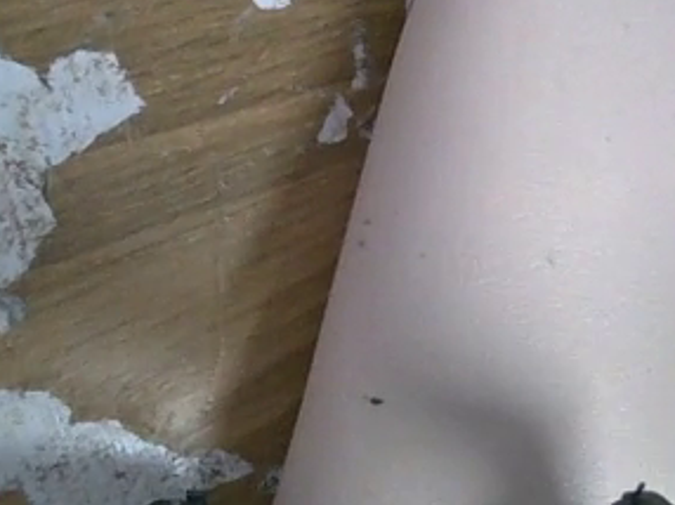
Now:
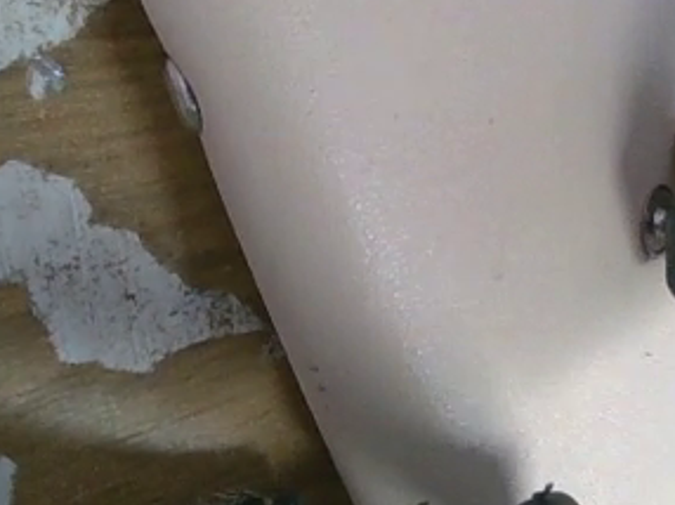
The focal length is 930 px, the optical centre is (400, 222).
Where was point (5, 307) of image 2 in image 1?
out of view
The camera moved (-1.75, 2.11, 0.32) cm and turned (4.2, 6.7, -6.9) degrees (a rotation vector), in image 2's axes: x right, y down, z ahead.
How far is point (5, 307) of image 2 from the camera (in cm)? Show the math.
In image 1: out of view, so can't triangulate
Depth by eye ≈ 7.6 cm
